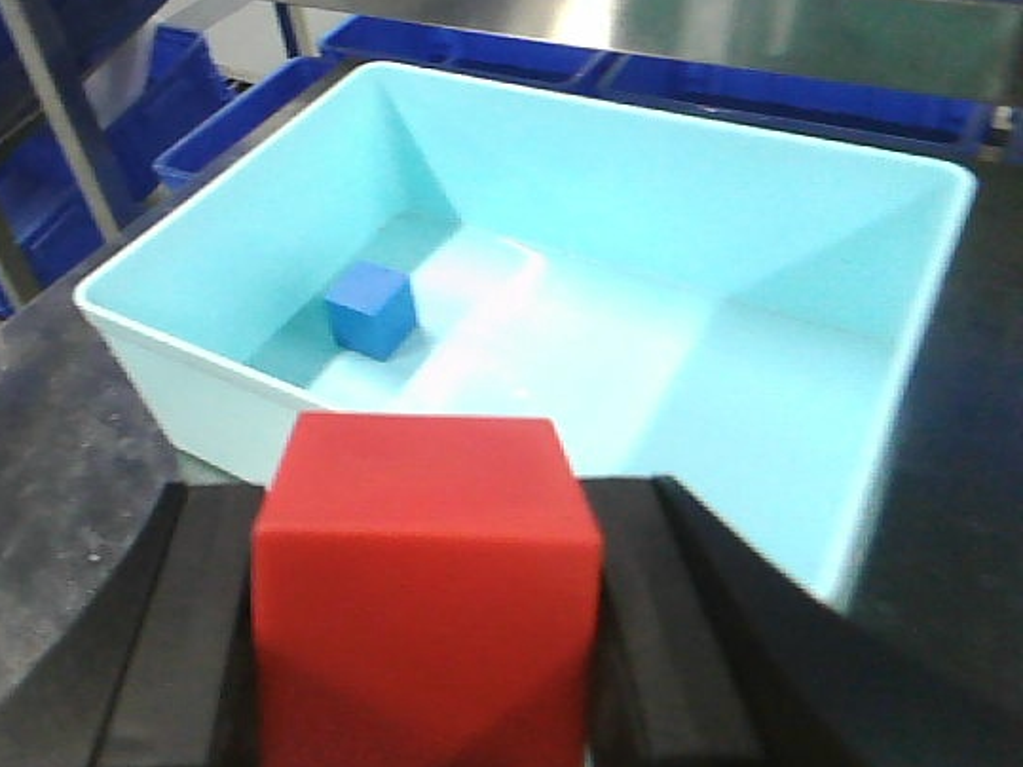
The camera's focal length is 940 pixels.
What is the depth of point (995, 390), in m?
0.436
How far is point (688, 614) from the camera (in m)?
0.088
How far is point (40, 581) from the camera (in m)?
0.422
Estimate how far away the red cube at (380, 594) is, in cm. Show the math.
Physical span ≈ 3.3 cm
Edges: (253, 594), (598, 594)
Span in pixels = 598 − 253 = 345 px
Depth = focal length × physical span / span in pixels = 940 × 3.3 / 345 = 9.0 cm
